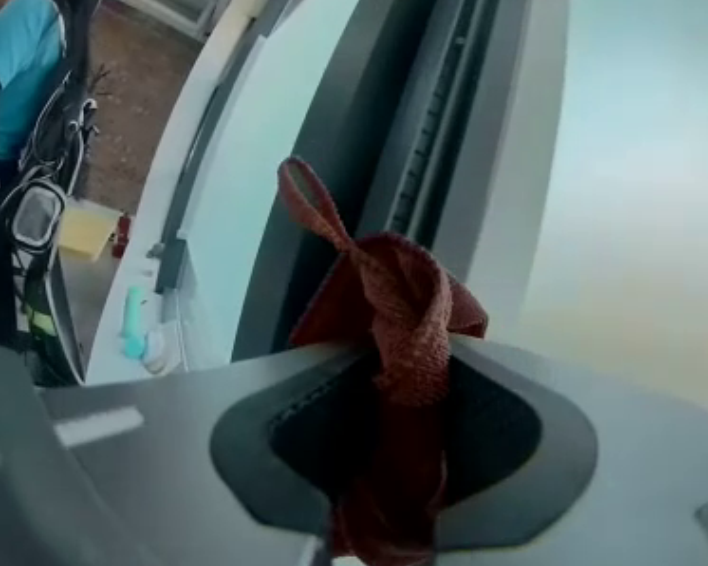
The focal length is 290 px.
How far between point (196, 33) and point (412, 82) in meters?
3.873

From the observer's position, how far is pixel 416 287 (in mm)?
101

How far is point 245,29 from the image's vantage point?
196.2 centimetres

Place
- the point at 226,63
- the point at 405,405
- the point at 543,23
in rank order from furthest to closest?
the point at 226,63 → the point at 543,23 → the point at 405,405

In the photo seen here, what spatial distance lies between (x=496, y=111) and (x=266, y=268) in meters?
0.216

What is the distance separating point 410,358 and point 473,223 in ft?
0.458

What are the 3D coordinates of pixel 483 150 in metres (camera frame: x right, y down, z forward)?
(0.093, -0.093, 0.177)

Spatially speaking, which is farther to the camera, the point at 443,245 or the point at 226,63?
the point at 226,63

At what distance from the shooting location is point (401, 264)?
10.2cm

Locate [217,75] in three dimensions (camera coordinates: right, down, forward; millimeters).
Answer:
(-1335, -1757, 2085)

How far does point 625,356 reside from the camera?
12.6 cm

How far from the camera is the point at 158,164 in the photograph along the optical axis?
222.1cm

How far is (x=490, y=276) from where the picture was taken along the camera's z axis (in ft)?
0.653

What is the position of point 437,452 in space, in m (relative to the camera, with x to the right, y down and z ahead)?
(0.030, 0.070, 0.111)

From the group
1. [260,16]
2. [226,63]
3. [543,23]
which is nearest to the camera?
[543,23]

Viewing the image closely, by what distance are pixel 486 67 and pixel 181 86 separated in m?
3.714

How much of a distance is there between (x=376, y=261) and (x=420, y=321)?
26mm

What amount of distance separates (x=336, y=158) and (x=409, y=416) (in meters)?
0.150

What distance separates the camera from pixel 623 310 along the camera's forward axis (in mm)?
128

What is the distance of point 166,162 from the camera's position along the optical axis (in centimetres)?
223.9

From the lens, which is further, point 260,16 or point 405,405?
point 260,16

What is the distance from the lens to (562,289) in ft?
0.518

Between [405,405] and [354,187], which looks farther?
[354,187]
